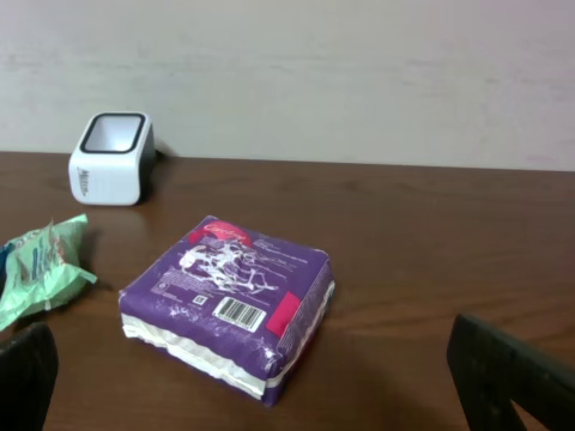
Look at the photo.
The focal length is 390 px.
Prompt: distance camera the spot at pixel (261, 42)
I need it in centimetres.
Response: roughly 52.3 centimetres

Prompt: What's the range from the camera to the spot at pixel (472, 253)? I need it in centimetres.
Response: roughly 42.8 centimetres

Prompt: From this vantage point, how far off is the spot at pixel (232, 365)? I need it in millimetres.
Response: roughly 252 millimetres

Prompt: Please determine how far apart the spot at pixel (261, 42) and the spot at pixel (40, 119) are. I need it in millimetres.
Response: roughly 371 millimetres

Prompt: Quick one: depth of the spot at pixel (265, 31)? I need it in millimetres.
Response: roughly 516 millimetres

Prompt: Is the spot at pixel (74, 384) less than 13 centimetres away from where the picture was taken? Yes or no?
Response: no

